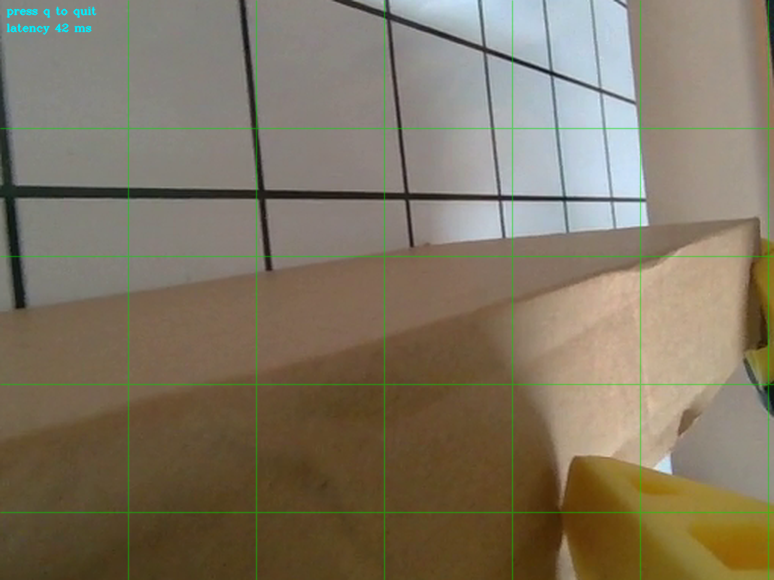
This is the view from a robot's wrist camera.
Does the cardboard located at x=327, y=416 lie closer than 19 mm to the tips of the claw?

nope

